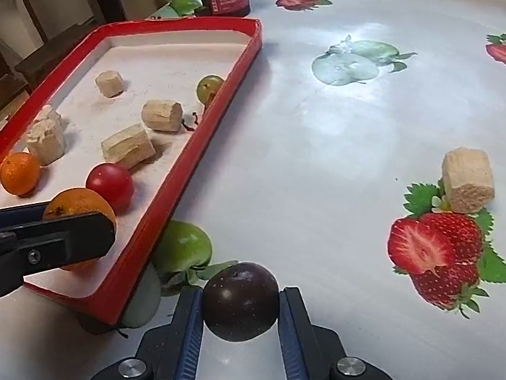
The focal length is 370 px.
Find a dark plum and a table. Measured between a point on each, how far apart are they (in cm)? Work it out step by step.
Dark plum: pixel (241, 302), depth ≈ 11.2 cm
Table: pixel (346, 163), depth ≈ 22.9 cm
Difference across the image ≈ 8.9 cm
Depth difference = 22.9 − 11.2 = 11.7 cm
Total distance = √(difference across the image² + depth difference²) = √(8.9² + 11.7²) = 14.7 cm
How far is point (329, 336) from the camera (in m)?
0.10
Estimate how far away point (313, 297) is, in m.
0.18
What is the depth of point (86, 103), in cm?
33.5
